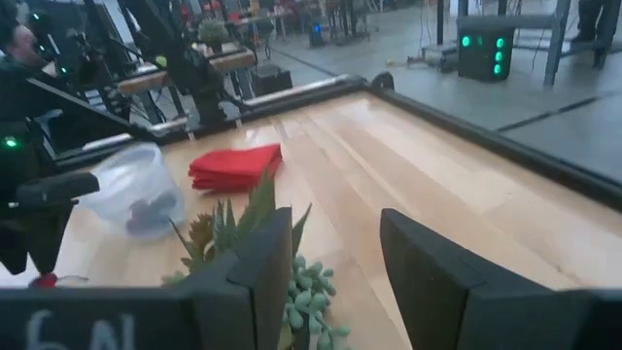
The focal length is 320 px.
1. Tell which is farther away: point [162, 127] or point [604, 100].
point [604, 100]
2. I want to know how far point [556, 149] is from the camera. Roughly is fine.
1.97 m
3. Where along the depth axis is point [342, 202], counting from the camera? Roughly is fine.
0.40 m
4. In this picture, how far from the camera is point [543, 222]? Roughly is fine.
0.31 m
